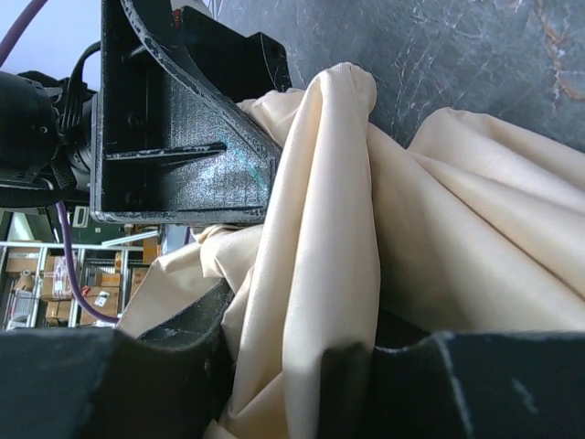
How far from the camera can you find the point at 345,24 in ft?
0.587

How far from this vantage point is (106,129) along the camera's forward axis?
13.0cm

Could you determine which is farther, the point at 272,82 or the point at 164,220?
the point at 272,82

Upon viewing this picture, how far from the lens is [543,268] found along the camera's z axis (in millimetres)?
76

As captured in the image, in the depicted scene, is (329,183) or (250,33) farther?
(250,33)

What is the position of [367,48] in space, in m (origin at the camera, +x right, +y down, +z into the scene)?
(0.034, -0.077, 0.159)

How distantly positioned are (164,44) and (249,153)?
0.171 feet

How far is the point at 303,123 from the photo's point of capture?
0.086 m

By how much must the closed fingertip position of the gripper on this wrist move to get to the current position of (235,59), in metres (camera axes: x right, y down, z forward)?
(-0.026, -0.100, 0.034)

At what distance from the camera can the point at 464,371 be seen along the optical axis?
0.032 m

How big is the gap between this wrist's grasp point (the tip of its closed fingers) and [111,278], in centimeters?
404.9

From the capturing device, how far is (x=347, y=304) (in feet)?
0.216

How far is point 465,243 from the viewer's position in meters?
0.081

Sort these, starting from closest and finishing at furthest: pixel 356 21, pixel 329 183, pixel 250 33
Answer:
pixel 329 183 < pixel 356 21 < pixel 250 33

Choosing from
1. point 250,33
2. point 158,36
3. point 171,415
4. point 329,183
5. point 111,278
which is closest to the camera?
point 171,415

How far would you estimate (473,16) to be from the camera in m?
0.109

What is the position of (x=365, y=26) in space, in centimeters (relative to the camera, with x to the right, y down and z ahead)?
(3.4, -8.9, 16.3)

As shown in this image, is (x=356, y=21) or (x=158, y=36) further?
(x=356, y=21)

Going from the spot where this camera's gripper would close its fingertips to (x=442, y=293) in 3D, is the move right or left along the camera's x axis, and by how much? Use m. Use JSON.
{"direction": "right", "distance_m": 0.039}

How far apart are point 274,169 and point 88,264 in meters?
4.157

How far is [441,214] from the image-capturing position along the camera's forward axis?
0.085 meters

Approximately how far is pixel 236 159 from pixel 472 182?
0.067 metres

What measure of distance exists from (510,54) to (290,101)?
0.205ft

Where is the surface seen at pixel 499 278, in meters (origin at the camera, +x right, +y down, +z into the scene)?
(0.045, 0.012, 0.076)

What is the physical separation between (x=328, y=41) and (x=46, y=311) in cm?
435.6

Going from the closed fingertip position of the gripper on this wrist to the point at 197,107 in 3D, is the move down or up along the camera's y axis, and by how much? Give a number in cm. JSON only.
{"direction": "up", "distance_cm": 5.7}

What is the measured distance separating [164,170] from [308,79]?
118 mm
